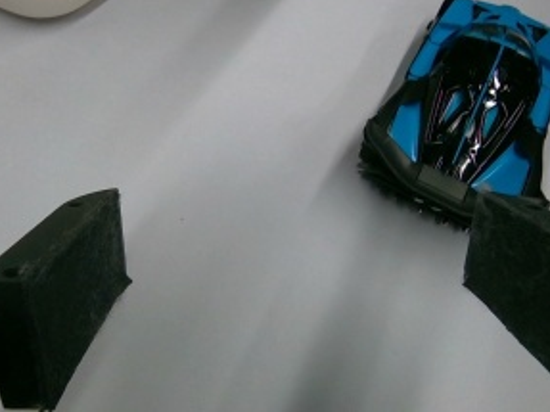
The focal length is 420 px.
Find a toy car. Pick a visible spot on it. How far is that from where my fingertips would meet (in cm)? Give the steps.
Where the fingertips would meet: pixel (294, 209), depth: about 11.4 cm
Toy car: pixel (455, 135), depth: about 16.1 cm
Ahead = object depth - fingertip depth = 16.1 - 11.4 = 4.7 cm
Right of the fingertips: about 6.7 cm
Down from the fingertips: about -2.6 cm
Distance = sqrt(ahead^2 + right^2 + down^2) = sqrt(4.7^2 + 6.7^2 + (-2.6)^2) = 8.6 cm
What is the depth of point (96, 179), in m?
0.182
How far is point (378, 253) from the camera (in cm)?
16.6
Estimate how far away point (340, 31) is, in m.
0.235
